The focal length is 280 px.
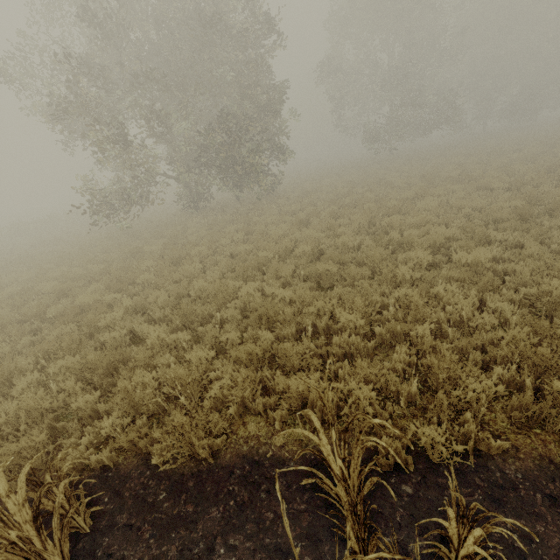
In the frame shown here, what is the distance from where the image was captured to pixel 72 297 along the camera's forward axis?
944 cm

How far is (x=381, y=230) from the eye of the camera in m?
10.0

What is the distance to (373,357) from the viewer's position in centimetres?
493

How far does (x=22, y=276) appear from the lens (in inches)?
478

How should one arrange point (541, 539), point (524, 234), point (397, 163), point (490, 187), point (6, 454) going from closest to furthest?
point (541, 539) < point (6, 454) < point (524, 234) < point (490, 187) < point (397, 163)

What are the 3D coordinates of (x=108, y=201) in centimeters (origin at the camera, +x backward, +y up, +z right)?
(-1534, 429, -942)

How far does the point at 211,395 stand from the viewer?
15.3 ft

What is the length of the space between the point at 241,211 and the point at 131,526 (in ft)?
51.2

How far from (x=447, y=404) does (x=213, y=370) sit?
3.66m

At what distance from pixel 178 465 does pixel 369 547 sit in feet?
8.61

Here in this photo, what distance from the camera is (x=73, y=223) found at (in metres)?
27.1

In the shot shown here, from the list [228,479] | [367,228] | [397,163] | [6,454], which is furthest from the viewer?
[397,163]

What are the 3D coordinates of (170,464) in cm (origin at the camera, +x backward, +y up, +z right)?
(-382, -252, -150)

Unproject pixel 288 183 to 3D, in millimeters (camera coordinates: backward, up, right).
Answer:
(-25750, 8892, 764)

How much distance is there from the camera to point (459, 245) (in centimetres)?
776

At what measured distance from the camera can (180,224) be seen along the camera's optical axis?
17078mm

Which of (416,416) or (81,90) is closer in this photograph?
(416,416)

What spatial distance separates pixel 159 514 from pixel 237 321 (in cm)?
368

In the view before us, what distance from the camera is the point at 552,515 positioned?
105 inches

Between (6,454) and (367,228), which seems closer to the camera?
(6,454)

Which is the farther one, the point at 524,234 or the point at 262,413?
the point at 524,234
